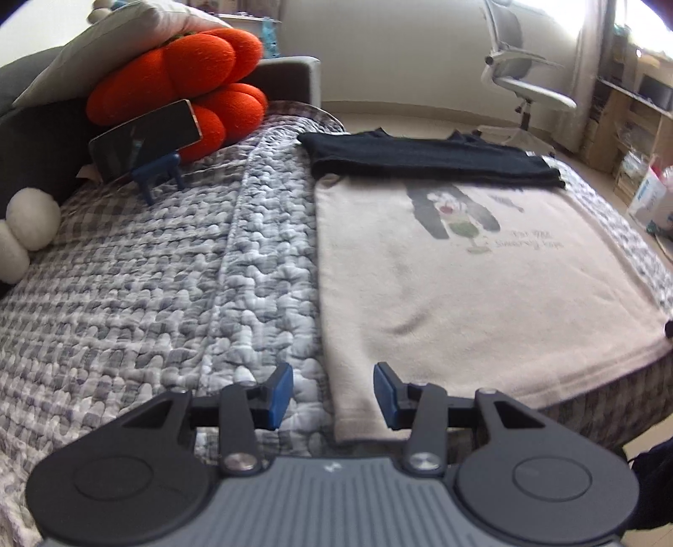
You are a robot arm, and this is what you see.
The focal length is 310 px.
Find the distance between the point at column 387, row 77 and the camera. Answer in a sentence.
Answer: The point at column 387, row 77 has a depth from the camera of 174.0 cm.
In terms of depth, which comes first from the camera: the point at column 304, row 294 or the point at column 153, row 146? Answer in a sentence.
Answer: From the camera's viewpoint, the closer of the point at column 304, row 294 and the point at column 153, row 146 is the point at column 304, row 294.
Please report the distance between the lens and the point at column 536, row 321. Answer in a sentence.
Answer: Measured from the camera, the point at column 536, row 321 is 21.2 cm away.
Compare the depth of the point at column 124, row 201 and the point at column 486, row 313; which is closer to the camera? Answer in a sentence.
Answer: Between the point at column 124, row 201 and the point at column 486, row 313, the lens is nearest to the point at column 486, row 313.
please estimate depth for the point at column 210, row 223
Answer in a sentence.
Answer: In camera coordinates, the point at column 210, row 223 has a depth of 33.7 cm.
